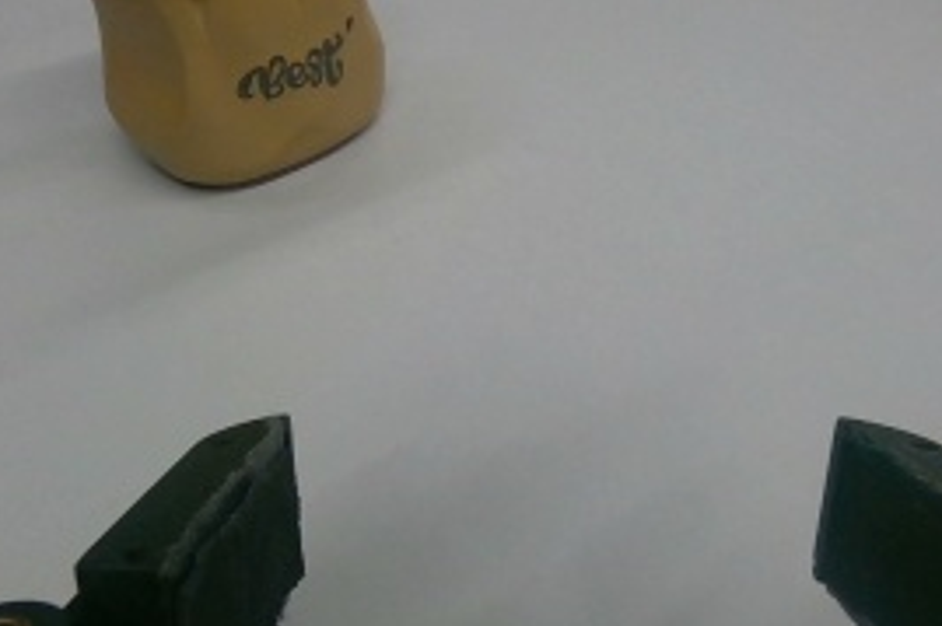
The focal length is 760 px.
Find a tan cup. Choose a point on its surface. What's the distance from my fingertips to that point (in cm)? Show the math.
Where the fingertips would meet: pixel (559, 467), depth: about 11.4 cm
Tan cup: pixel (243, 75), depth: about 20.6 cm
Ahead = object depth - fingertip depth = 20.6 - 11.4 = 9.2 cm
Right of the fingertips: about -7.8 cm
Down from the fingertips: about -10.1 cm
Straight-line distance = sqrt(ahead^2 + right^2 + down^2) = sqrt(9.2^2 + (-7.8)^2 + (-10.1)^2) = 15.7 cm
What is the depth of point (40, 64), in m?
0.273
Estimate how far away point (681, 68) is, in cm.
28.7
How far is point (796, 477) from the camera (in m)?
0.182
